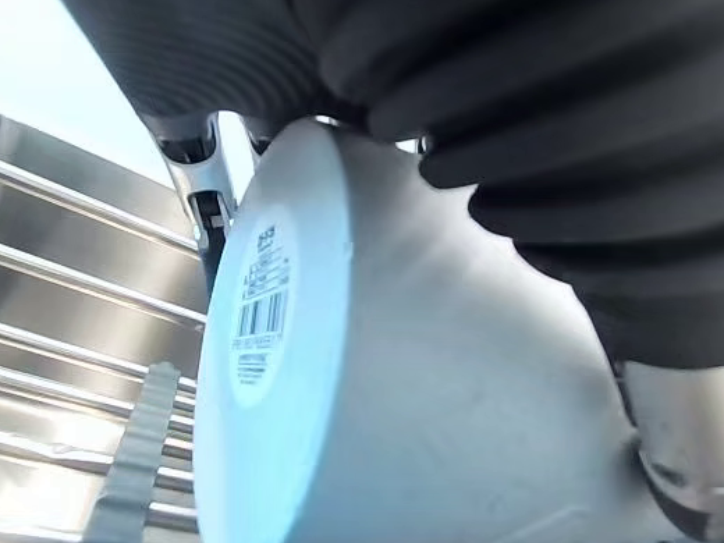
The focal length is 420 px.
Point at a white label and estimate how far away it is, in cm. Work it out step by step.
Position in the image: (263, 340)
Edges: (247, 405), (281, 206)
Apparent size = sqrt((281 - 247)^2 + (405 - 206)^2) = 202 px
Physical size: about 3.9 cm
Distance from the camera = focal length * physical size / apparent size = 420 * 3.9 / 202 = 8.1 cm
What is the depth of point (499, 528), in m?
0.078
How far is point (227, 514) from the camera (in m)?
0.080
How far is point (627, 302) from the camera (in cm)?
6.1
